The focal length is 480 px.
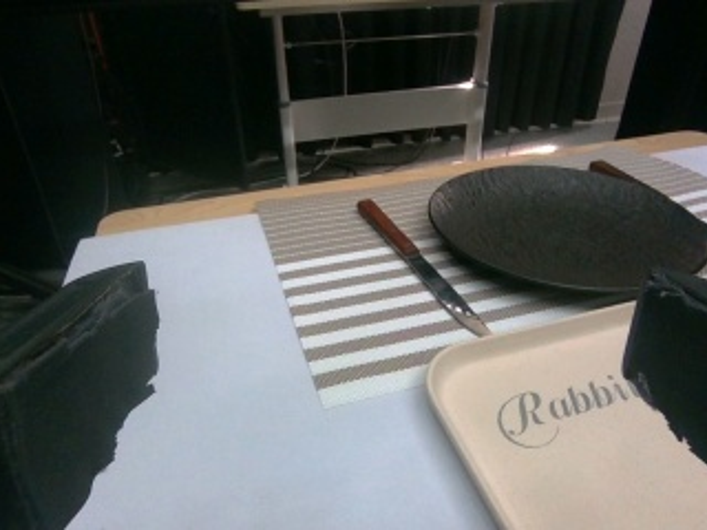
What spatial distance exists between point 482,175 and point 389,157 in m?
1.87

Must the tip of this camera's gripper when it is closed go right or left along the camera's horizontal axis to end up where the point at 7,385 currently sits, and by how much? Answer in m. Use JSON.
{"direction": "left", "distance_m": 0.048}

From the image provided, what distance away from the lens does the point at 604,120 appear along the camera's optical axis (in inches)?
106.57

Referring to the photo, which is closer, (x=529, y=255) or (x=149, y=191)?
(x=529, y=255)

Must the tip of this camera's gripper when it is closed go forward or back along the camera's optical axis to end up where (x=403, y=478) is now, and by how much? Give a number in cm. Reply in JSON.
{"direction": "forward", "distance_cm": 10.8}

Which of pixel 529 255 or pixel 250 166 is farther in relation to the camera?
pixel 250 166

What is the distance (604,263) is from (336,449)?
241 mm

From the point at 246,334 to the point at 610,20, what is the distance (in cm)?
273.8

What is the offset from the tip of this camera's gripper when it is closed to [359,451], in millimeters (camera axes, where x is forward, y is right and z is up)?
(121, -5, -84)

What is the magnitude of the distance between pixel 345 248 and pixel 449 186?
11.9 centimetres

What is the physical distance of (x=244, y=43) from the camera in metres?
1.99

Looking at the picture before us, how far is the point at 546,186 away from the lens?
1.478ft

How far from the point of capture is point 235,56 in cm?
152.9

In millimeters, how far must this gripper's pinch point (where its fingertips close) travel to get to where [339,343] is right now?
190

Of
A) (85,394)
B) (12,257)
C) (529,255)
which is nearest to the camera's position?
(85,394)

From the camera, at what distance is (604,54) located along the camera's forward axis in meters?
2.44

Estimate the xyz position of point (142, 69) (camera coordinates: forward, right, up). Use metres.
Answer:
(1.765, -0.785, 0.728)

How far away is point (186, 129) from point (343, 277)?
1.64 metres

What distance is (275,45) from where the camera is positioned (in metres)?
1.53

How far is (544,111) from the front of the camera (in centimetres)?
252.2

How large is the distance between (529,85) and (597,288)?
2392 mm

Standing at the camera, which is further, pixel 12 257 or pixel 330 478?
pixel 12 257

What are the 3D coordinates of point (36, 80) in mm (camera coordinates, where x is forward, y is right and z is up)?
(1165, -784, 457)

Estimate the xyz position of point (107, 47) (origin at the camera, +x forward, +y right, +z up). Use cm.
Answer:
(178.2, -92.8, 82.1)

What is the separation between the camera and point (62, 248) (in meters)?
1.36

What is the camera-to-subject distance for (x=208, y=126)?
1719 mm

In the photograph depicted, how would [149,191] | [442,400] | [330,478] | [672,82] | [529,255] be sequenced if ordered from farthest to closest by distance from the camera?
[149,191], [672,82], [529,255], [442,400], [330,478]
